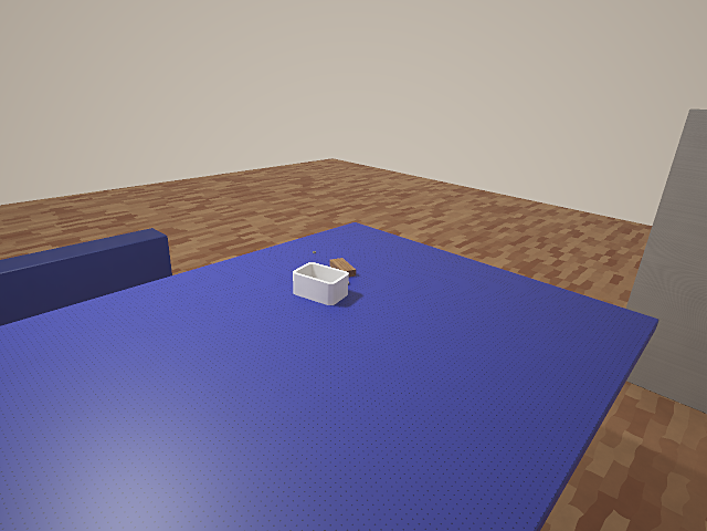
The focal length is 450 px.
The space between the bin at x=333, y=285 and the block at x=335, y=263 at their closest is 6.5 centimetres.
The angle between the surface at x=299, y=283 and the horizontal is 90 degrees.
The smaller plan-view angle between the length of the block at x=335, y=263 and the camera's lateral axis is 64 degrees.
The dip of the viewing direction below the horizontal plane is 23 degrees.
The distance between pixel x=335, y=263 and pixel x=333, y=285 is 20.0 centimetres.
